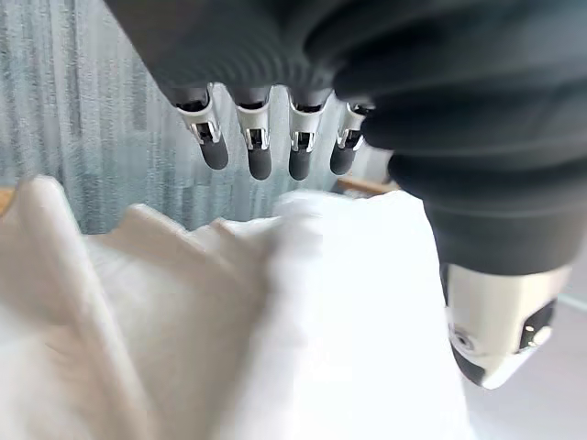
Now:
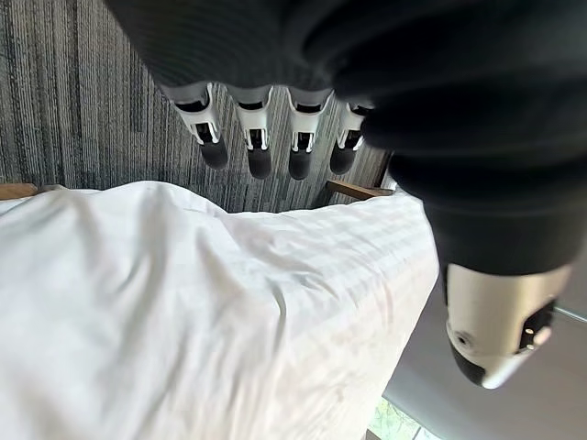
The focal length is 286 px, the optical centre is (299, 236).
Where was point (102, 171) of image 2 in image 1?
[104, 173]
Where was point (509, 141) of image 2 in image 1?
on the gripper
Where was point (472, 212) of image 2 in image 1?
on the gripper
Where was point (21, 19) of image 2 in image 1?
[15, 10]
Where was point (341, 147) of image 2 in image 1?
on the gripper
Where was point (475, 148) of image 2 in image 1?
on the gripper
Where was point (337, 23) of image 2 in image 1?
on the gripper
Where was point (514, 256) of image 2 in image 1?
on the gripper
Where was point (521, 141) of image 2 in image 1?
on the gripper
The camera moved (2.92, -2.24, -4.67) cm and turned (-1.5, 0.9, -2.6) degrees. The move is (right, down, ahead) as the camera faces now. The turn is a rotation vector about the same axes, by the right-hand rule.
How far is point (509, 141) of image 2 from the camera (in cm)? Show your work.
In image 1: it moves with the camera, so can't triangulate
Estimated depth ≈ 4.9 cm
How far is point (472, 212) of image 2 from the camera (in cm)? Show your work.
In image 1: it moves with the camera, so can't triangulate
Estimated depth ≈ 6.2 cm
